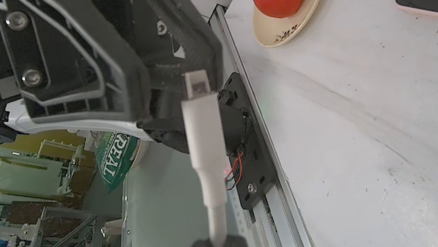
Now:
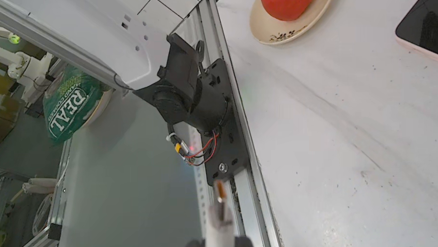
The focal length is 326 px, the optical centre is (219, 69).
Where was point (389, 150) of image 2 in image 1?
[414, 139]
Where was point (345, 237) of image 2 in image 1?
out of view
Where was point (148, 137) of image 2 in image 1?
[187, 167]
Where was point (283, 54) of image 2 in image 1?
[290, 53]
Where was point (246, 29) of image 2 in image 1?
[253, 36]
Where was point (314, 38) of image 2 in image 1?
[317, 27]
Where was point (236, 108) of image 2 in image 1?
[256, 121]
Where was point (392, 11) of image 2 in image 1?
out of view
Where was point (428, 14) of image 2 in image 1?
out of view
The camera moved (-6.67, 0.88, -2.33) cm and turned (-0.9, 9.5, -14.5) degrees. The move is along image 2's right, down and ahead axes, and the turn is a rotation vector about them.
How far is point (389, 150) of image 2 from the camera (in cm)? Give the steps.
In image 1: (414, 139)
Lens distortion: small, but non-square pixels can throw off triangulation
Depth by eye ~ 31.2 cm
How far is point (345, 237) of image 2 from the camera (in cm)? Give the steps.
In image 1: out of view, so can't triangulate
Depth by eye ~ 30.4 cm
